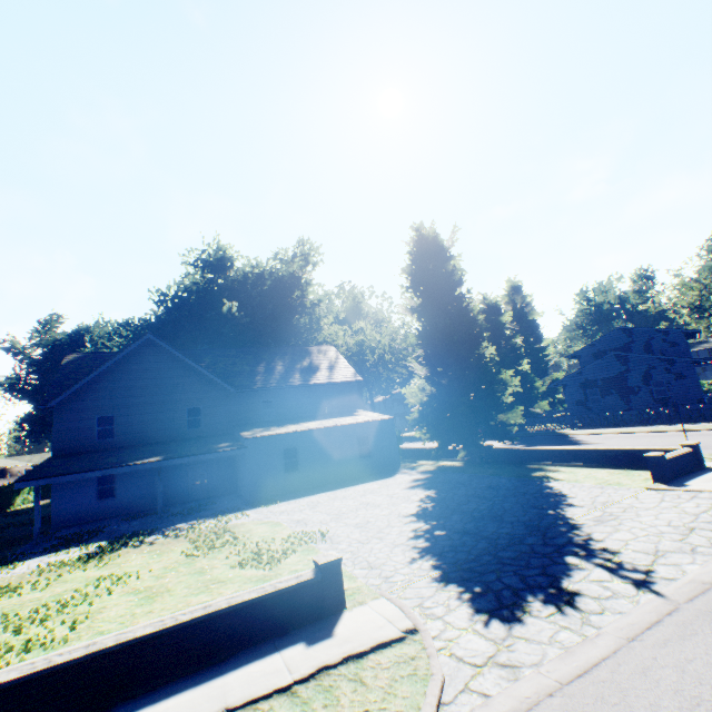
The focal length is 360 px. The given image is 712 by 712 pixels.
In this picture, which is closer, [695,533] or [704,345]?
[695,533]

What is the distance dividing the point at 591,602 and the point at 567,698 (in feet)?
7.26

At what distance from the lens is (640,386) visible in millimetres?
32531

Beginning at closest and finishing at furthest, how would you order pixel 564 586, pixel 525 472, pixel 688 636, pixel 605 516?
pixel 688 636 → pixel 564 586 → pixel 605 516 → pixel 525 472

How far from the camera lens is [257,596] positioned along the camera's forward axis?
5.99 m

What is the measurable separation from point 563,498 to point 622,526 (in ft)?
10.7

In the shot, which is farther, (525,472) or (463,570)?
(525,472)

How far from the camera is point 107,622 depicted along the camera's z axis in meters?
7.53

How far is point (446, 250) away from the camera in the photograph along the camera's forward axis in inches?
921

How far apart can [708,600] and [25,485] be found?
75.9 feet

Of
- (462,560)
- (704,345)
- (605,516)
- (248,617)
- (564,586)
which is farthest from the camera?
(704,345)

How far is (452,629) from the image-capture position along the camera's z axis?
18.1 feet

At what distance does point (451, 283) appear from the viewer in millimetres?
22750

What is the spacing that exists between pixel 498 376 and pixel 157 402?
71.4 ft

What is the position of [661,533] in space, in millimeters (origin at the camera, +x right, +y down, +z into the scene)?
(6735, 3914, 7852)

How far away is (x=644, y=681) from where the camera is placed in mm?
4090

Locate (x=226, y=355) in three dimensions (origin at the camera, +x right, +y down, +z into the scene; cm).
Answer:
(-1095, -5, 3008)

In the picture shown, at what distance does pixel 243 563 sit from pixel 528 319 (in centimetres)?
6313

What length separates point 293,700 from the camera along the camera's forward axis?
445cm

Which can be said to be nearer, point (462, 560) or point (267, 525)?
point (462, 560)

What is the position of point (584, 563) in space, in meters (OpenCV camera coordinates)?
(4.48, 4.07, 6.98)

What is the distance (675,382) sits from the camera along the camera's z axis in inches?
1216

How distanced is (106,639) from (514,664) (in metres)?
5.70
